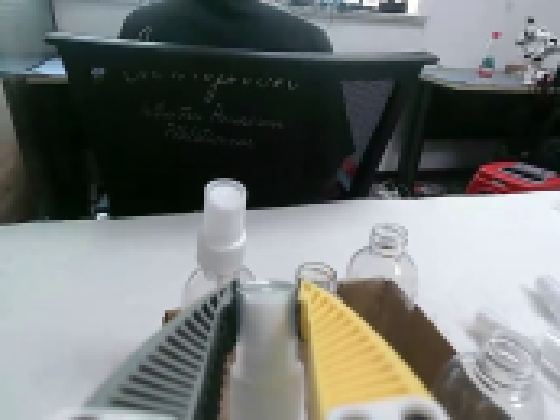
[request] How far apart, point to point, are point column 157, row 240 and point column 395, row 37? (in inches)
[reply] 94.9
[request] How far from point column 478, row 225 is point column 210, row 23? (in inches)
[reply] 23.0
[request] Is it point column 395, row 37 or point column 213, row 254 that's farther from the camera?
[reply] point column 395, row 37
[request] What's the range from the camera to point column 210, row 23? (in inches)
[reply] 29.1
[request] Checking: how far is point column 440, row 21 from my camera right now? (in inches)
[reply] 94.5
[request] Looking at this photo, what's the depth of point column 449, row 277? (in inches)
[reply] 14.3
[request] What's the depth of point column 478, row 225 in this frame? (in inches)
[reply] 18.1
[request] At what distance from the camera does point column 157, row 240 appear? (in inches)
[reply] 15.2
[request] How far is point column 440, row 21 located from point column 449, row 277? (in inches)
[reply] 98.8
